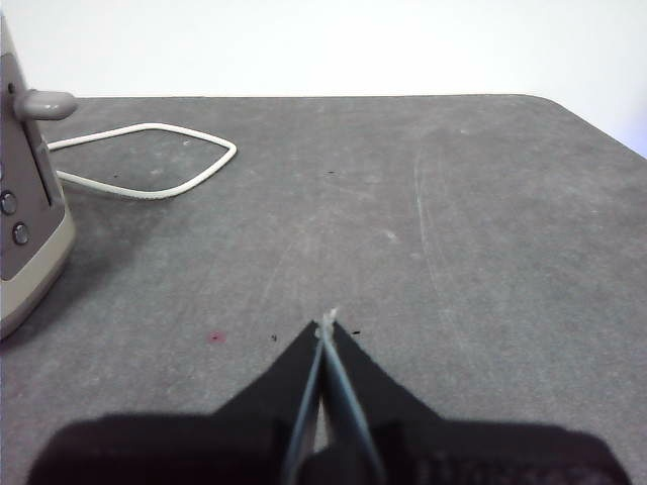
**Tell me if the button @ (21, 232) is further right than the fingers. Answer yes or no.**
no

**How far is the button @ (21, 232) in front of your fingers, counting only the gripper's forward direction in centimetres? Number only.**
13.8

